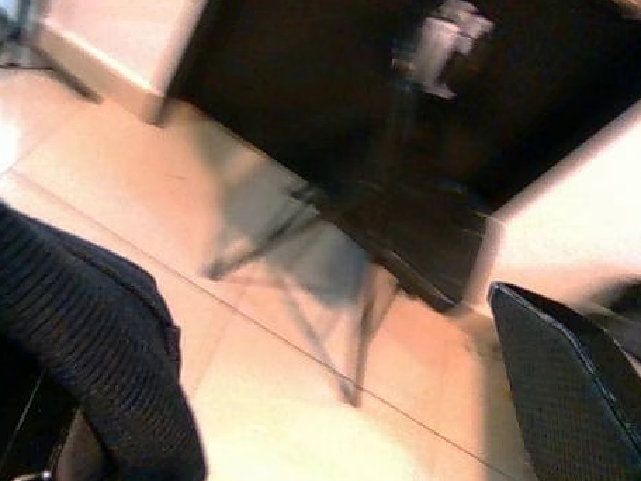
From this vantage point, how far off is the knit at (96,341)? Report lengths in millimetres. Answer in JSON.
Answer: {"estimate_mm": 70}
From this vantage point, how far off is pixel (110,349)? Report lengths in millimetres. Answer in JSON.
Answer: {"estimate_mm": 71}
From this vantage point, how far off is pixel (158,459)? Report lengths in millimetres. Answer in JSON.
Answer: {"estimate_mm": 80}
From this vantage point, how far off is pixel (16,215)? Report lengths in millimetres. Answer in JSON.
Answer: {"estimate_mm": 67}
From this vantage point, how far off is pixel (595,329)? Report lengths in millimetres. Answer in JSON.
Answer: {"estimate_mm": 91}
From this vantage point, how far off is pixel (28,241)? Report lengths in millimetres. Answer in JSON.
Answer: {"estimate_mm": 67}
